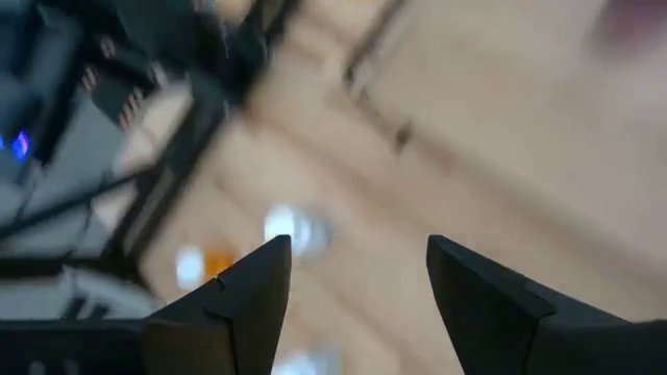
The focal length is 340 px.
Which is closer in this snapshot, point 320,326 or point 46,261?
point 320,326

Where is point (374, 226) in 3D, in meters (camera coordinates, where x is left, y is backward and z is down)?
(-0.054, -0.411, 0.045)

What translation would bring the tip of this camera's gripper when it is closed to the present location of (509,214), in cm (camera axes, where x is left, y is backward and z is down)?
(-17.7, -24.4, 0.7)

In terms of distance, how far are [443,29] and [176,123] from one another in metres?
0.43

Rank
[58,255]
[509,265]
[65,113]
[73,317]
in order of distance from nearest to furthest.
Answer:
1. [509,265]
2. [58,255]
3. [73,317]
4. [65,113]

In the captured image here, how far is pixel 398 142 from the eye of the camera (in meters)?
0.42

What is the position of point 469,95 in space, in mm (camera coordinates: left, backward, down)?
(-161, -391, -109)

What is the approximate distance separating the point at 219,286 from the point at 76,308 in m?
0.71

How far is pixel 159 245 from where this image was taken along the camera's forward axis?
0.56m

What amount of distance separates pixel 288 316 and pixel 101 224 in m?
0.42

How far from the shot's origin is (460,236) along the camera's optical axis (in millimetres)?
369

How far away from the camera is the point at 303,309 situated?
1.414ft

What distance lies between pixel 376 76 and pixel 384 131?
0.257 ft

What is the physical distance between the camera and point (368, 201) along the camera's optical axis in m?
0.42

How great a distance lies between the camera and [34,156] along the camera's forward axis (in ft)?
2.29

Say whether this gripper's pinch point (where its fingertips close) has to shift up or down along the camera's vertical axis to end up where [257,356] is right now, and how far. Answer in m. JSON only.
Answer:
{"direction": "down", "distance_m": 0.018}

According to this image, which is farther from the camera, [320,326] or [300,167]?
[300,167]

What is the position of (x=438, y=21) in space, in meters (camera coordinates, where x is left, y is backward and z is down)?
(-0.136, -0.422, -0.212)

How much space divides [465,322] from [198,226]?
0.51 m

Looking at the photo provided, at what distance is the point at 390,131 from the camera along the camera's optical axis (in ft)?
1.39

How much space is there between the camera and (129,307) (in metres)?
0.51

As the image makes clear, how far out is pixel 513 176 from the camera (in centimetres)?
35.8

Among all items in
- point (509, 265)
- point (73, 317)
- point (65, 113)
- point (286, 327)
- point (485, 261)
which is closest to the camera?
point (485, 261)

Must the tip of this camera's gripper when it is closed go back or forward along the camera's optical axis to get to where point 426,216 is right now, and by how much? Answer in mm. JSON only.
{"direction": "forward", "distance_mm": 278}

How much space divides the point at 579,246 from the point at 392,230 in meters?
0.18

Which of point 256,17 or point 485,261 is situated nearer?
point 485,261

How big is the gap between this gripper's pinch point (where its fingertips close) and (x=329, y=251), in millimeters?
327
